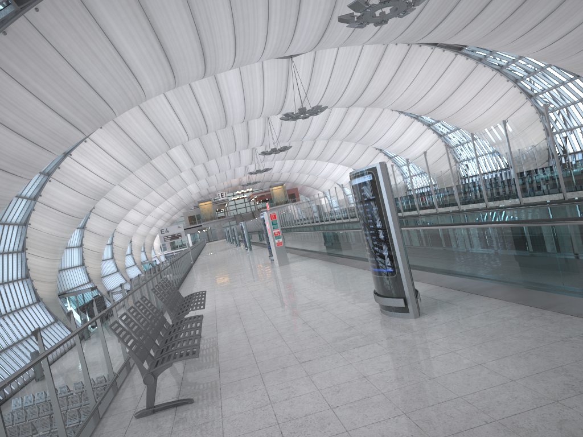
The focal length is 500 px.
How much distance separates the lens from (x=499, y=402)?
3302mm

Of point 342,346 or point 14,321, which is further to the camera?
point 14,321

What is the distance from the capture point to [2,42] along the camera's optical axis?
21.4 meters

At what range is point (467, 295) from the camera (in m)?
6.47

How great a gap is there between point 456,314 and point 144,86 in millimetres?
26524

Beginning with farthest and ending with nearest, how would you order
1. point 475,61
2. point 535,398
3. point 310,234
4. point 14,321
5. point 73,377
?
point 475,61
point 14,321
point 310,234
point 73,377
point 535,398

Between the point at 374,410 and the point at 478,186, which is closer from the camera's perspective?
the point at 374,410

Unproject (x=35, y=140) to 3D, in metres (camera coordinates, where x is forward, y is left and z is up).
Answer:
(26.29, 13.32, 4.08)

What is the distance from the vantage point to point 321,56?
4227cm

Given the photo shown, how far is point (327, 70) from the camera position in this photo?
4388 centimetres

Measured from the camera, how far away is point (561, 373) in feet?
11.6

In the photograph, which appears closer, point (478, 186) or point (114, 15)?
point (478, 186)

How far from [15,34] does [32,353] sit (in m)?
21.9

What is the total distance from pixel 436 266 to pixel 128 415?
4854 mm

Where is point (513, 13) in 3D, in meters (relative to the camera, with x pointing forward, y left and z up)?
(30.85, -13.55, 12.51)

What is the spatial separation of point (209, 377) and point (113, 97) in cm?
2538

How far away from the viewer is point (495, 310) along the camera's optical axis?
5.49m

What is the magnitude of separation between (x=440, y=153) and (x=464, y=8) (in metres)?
24.2

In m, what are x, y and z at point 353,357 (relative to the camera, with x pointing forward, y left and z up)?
(4.98, -0.61, -1.37)

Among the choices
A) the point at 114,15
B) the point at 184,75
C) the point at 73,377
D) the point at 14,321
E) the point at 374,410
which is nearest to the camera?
the point at 374,410

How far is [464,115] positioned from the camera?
167ft

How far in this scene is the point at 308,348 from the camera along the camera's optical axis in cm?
568

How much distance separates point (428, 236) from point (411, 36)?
29528 mm
